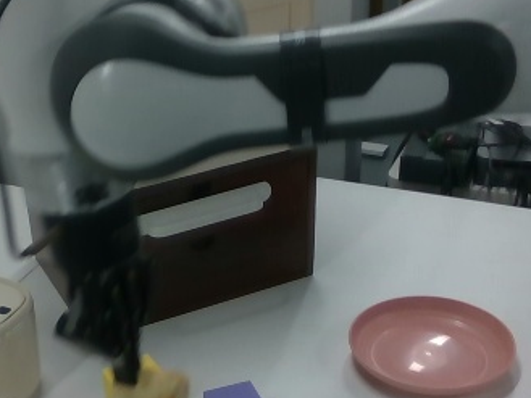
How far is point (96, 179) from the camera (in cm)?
70.0
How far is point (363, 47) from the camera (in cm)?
53.3
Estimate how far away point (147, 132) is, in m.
0.564
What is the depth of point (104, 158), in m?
0.583
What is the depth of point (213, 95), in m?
0.554
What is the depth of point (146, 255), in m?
0.824
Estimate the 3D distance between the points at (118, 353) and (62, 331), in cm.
7.0
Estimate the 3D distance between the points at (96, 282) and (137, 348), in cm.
9.2
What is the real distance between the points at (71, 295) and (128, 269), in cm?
5.3
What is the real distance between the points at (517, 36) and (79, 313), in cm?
36.7
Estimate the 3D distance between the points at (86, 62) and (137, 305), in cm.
28.4
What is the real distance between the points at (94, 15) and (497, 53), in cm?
25.8
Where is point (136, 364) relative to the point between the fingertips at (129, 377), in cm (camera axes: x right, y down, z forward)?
0.5, -1.2, -0.9
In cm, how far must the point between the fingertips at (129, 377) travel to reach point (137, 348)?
3.0
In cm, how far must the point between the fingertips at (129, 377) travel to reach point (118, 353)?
4.1
